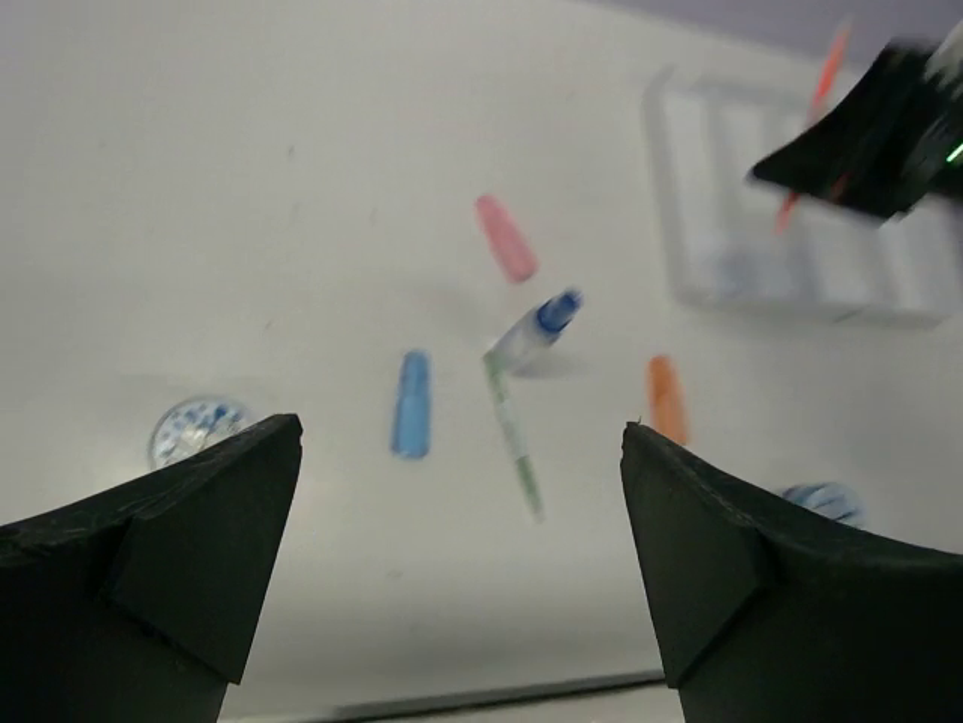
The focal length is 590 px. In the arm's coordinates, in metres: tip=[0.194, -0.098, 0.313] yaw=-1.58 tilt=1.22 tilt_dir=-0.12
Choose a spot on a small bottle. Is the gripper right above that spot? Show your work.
Small bottle: pixel (543, 324)
Going straight down, the gripper lands at: (346, 515)
Gap right in the image ≈ 0.117 m
Gap up in the image ≈ 0.127 m
Image right, in the arm's axes = (cos(yaw), sin(yaw)) = (cos(-1.58), sin(-1.58)) = (-0.009, -1.000)
Image up, in the arm's axes = (-sin(yaw), cos(yaw)) = (1.000, -0.009)
Move = gap right · image right + gap up · image up = 0.117 · (-0.009, -1.000) + 0.127 · (1.000, -0.009) = (0.126, -0.118) m
Goal = tip + move = (0.194, -0.098) + (0.126, -0.118) = (0.320, -0.216) m
Length of the move = √(0.126² + (-0.118)²) = 0.173 m
Lined up (within 0.02 m)? 0.173 ≥ 0.02, so no
